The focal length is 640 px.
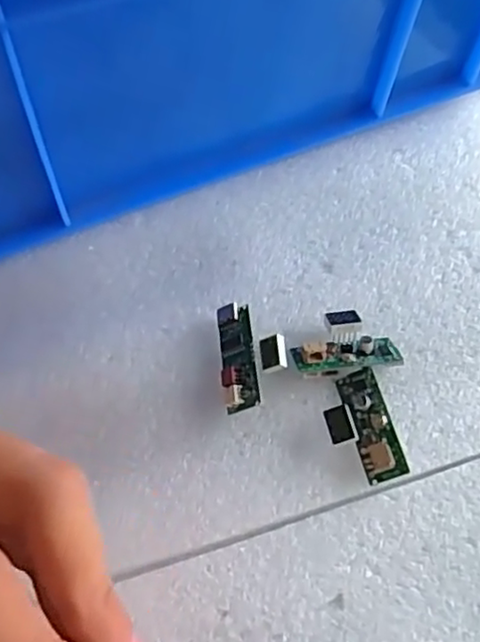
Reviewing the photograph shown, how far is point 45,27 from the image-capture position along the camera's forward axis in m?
0.174

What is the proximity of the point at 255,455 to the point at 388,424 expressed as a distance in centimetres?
4.7

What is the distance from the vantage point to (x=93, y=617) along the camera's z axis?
14.9 centimetres

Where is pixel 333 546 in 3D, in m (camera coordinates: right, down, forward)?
(0.030, 0.072, 0.207)

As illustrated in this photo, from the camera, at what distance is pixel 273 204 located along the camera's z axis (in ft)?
0.877

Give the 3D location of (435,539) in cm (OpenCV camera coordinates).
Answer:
(6.3, 7.1, 21.0)

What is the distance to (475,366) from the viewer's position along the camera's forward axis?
0.239 m

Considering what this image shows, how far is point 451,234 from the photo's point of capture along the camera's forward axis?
0.267m

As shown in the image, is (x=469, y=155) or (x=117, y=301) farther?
(x=469, y=155)

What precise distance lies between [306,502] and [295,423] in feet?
0.089

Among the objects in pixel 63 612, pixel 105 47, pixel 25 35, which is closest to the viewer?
pixel 63 612

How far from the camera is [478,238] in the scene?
0.267 m

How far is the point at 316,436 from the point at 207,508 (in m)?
0.044

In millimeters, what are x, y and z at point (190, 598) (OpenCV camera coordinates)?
(-15, 84, 197)

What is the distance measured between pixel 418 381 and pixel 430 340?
0.018 metres

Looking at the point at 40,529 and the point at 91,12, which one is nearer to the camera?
the point at 40,529

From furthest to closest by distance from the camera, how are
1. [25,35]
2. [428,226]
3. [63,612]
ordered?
[428,226]
[25,35]
[63,612]

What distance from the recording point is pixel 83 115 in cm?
22.0

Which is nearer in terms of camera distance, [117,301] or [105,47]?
[105,47]

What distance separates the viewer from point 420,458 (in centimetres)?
22.0

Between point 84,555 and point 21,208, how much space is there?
141mm

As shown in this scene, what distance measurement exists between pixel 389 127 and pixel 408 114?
0.039 feet

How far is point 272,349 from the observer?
23.0 centimetres
